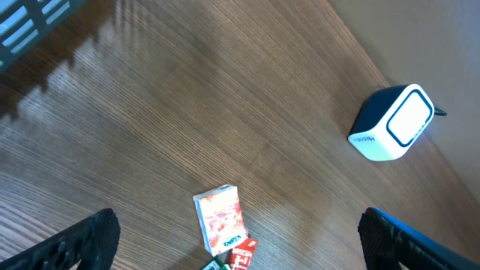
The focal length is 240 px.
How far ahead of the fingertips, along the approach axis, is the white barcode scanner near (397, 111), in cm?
approximately 29.8 centimeters
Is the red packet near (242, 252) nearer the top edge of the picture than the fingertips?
no
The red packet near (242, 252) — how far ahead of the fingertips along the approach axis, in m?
approximately 0.157 meters
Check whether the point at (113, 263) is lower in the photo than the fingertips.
yes
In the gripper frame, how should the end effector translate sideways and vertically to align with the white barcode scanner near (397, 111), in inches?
10.0 inches right, 2.5 inches down
